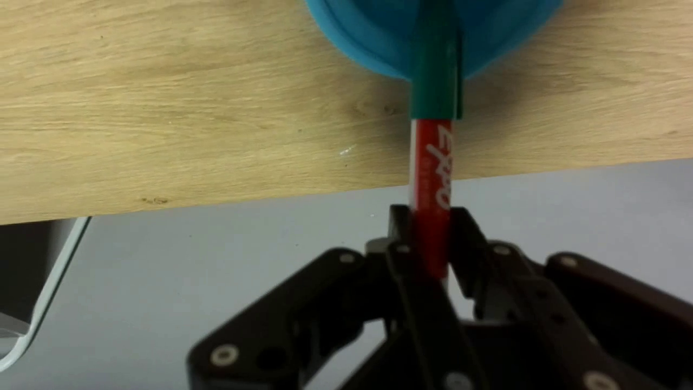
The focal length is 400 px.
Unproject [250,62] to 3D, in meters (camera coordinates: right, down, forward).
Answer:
(-0.063, -0.085, 0.252)

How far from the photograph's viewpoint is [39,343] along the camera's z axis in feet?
2.374

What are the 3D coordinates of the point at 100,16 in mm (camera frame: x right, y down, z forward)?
(-143, -103, 228)

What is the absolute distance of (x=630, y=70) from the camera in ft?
0.847

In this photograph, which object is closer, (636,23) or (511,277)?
(511,277)

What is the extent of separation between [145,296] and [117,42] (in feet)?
2.038

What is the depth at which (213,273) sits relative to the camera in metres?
0.742

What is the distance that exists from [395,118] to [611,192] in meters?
0.572

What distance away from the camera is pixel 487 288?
0.123 metres

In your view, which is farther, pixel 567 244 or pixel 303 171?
pixel 567 244

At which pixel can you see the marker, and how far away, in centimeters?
[432, 156], 15.3 centimeters

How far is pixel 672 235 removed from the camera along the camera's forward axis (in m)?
0.635

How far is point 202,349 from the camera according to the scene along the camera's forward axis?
84mm

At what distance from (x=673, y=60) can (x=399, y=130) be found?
17.8cm

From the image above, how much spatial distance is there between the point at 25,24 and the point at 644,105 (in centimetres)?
40.1

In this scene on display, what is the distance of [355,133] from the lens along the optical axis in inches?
11.87

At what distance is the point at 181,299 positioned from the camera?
2.386 ft
